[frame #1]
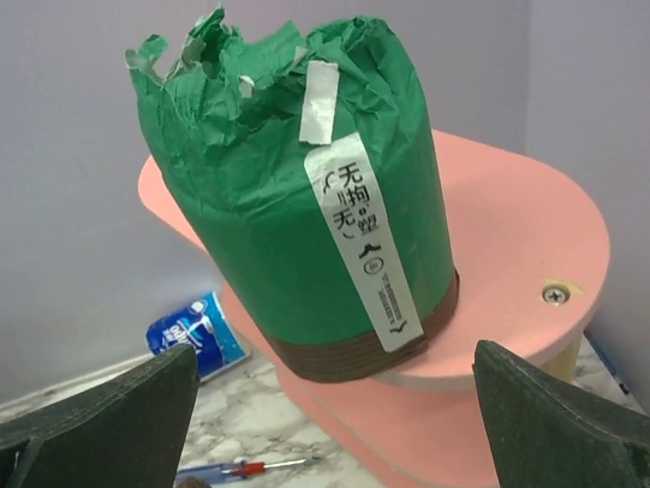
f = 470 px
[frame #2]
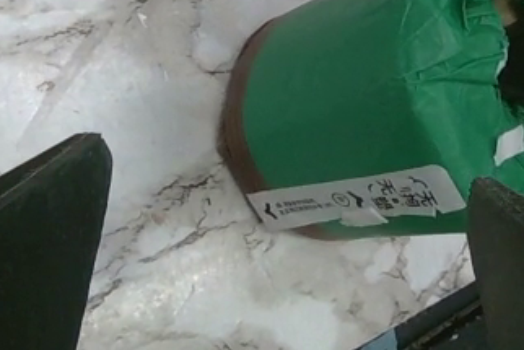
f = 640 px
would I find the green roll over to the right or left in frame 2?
right
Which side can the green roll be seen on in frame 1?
left
